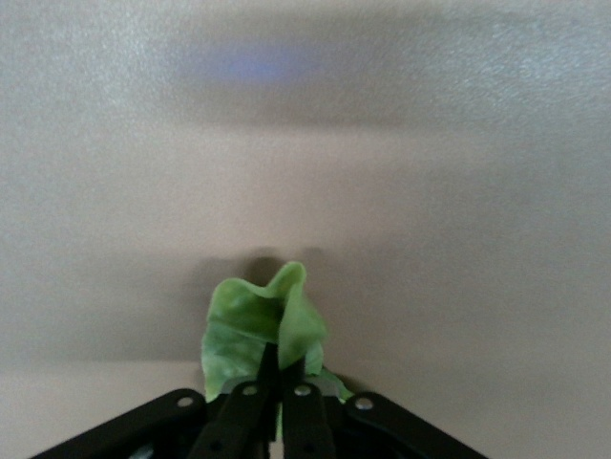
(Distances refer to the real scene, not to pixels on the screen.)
range the spot at x=485, y=279 to the spot at x=524, y=426: 3.7 inches
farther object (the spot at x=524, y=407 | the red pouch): No red pouch visible
line length the lettuce @ x=263, y=330 to the spot at x=54, y=395: 4.1 inches
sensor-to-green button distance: Green button not visible
